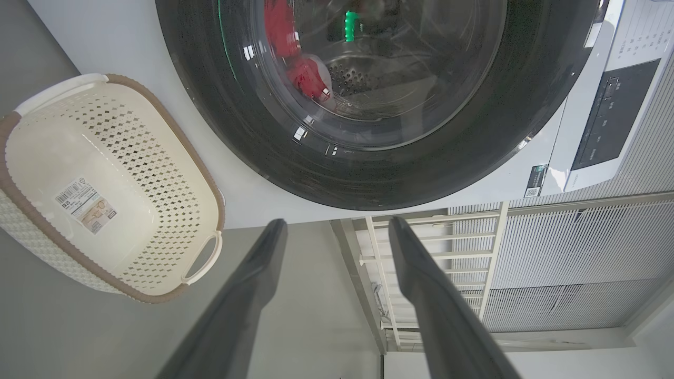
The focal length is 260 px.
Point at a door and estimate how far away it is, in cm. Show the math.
Pixel: (474, 147)
Endpoints: (195, 105), (558, 105)
Size in the image = 558 - 195 = 363 px
True size ≈ 47.8 cm
Depth = focal length × true size / size in the image = 260 × 47.8 / 363 = 34.2 cm
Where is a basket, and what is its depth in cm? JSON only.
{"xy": [158, 173], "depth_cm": 48.2}
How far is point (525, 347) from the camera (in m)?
2.827
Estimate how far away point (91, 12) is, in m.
0.329
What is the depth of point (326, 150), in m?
0.418
